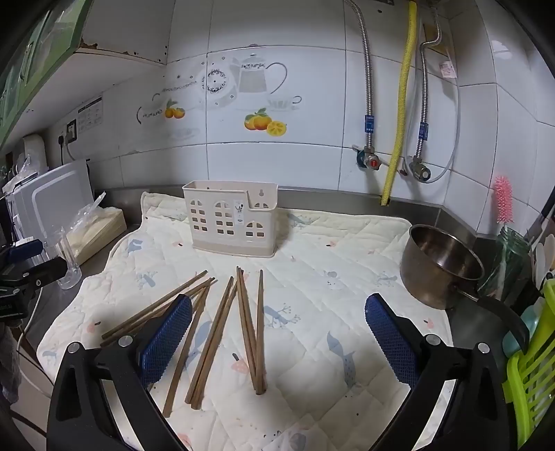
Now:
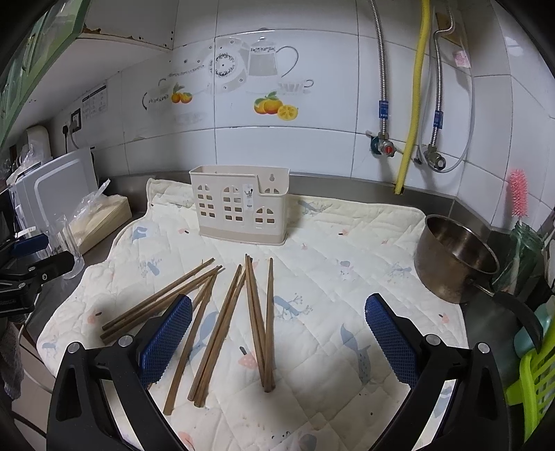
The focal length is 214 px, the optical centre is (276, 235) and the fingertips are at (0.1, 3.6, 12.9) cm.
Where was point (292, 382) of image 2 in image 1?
[281, 386]
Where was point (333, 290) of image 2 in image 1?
[320, 300]
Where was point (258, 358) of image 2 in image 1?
[250, 364]
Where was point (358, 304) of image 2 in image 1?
[345, 311]
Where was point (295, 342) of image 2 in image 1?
[284, 349]
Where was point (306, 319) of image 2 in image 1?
[294, 327]
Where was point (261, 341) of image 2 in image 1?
[252, 348]
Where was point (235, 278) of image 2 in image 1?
[227, 289]
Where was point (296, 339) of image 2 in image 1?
[285, 346]
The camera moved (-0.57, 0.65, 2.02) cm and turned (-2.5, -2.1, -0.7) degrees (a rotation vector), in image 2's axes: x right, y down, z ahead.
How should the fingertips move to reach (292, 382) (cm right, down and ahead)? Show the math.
In image 1: (281, 386)
Lens distortion: too large to triangulate
Estimated depth: about 19.5 cm
Right of the camera: about 1.7 cm
Down from the camera: about 16.2 cm
From the fingertips = (right, down, depth) - fingertips = (1.7, 16.2, 19.5) - (0.1, 3.6, 12.9) = (1.6, 12.6, 6.6) cm
Would closing now pinch that exact spot? no
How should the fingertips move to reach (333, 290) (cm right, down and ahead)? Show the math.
In image 1: (320, 300)
Lens distortion: small
Without the rotation = (320, 300) rotated by (2.5, 2.1, 0.7) degrees = (327, 291)
Disparity in x = 327 - 333 = -6 px, too small to triangulate
Estimated depth: about 32.1 cm
Right of the camera: about 8.8 cm
Down from the camera: about 8.6 cm
From the fingertips = (right, down, depth) - fingertips = (8.8, 8.6, 32.1) - (0.1, 3.6, 12.9) = (8.7, 5.0, 19.2) cm
Would closing now pinch that exact spot? no
